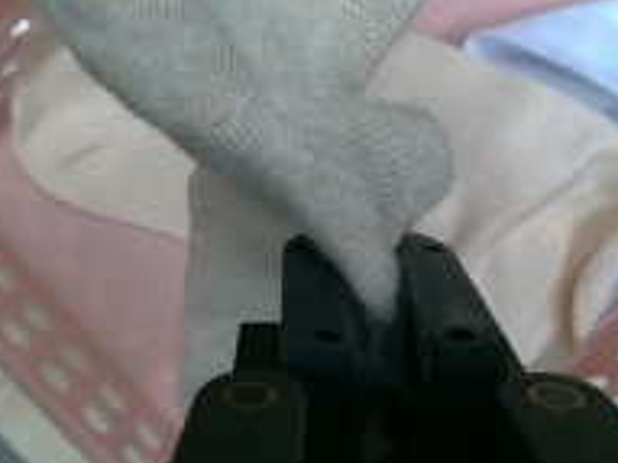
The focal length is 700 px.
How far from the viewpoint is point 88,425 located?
178mm

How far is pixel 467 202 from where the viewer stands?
0.638 feet

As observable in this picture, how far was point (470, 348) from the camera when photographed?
0.261 ft

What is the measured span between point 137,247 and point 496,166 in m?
0.109

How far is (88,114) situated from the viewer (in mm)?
206

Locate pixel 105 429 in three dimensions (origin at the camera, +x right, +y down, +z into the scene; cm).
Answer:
(-5.4, 5.3, 18.5)

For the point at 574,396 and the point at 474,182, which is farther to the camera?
the point at 474,182

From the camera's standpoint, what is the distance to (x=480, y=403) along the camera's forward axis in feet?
0.261

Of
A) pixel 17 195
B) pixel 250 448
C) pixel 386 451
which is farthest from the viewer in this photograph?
pixel 17 195

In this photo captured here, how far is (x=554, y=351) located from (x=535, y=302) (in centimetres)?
1.5

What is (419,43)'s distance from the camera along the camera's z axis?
7.75 inches

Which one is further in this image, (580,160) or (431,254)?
(580,160)

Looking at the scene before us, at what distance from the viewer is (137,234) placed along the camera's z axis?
0.706 ft

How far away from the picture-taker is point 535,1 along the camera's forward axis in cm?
21.7

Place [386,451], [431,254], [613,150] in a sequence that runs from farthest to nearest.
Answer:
[613,150]
[431,254]
[386,451]

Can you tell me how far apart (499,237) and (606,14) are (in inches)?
2.93

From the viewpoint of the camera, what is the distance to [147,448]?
0.197 metres

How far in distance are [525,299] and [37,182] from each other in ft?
0.480

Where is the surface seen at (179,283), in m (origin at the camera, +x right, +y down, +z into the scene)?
(-0.040, 0.016, 0.217)

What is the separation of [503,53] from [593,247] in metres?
0.060

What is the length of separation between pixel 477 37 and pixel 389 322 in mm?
127

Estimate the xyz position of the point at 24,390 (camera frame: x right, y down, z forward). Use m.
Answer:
(-0.069, 0.039, 0.169)

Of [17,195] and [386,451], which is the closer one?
[386,451]
